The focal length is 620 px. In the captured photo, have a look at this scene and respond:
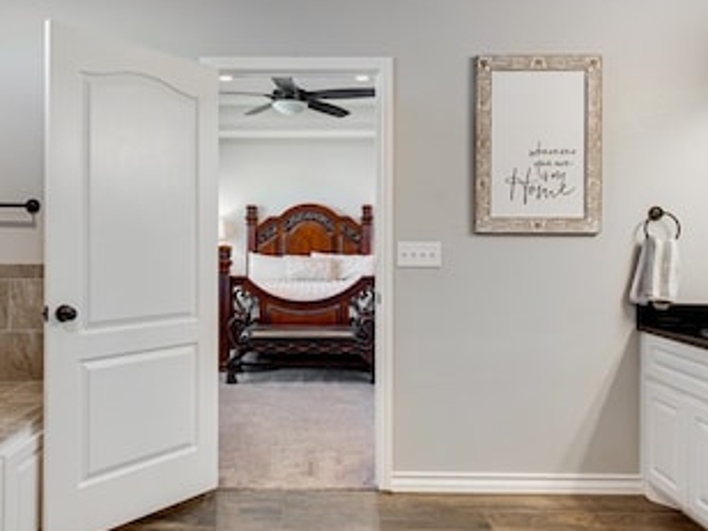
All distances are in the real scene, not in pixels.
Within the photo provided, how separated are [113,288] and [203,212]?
55cm

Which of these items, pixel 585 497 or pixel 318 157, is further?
pixel 318 157

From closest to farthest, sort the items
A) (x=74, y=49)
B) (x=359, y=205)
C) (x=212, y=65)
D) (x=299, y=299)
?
(x=74, y=49) < (x=212, y=65) < (x=299, y=299) < (x=359, y=205)

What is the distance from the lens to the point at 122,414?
2.52m

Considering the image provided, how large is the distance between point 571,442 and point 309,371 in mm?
2813

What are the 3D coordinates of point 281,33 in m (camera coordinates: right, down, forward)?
(-0.35, -1.10, 2.89)

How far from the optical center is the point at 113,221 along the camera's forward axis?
2.45m

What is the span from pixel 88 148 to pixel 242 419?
2259 millimetres

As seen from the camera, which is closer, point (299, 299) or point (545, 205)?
point (545, 205)

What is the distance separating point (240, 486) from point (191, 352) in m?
0.73

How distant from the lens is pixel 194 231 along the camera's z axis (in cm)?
275

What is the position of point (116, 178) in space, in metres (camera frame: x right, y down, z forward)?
(-0.97, -0.36, 2.45)

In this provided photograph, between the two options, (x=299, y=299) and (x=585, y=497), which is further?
(x=299, y=299)

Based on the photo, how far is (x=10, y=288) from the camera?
2.81 m

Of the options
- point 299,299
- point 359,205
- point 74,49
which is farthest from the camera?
point 359,205

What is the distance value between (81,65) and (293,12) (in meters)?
1.04

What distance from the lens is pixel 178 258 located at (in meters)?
2.69

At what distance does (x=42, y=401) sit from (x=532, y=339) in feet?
7.15

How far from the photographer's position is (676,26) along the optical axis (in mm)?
3012

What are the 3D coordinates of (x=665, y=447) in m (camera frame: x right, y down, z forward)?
(1.33, 0.78, 2.85)

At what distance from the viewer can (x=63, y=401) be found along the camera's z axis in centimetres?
231

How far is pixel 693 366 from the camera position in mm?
2642

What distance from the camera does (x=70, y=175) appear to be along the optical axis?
7.59 feet
